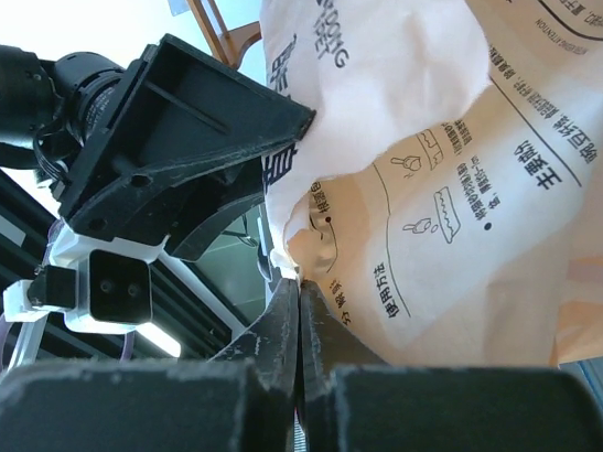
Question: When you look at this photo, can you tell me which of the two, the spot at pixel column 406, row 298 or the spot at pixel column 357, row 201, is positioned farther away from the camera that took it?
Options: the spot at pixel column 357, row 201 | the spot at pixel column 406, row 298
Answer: the spot at pixel column 357, row 201

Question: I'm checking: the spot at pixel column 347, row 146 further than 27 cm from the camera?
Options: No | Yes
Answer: No

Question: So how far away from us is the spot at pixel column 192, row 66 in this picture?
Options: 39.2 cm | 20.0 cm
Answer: 20.0 cm

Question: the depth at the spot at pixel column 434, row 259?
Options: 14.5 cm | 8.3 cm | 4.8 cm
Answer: 14.5 cm

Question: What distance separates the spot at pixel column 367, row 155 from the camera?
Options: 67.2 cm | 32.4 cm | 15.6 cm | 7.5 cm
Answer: 15.6 cm

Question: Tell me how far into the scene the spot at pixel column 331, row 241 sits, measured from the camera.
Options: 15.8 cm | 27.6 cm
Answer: 15.8 cm

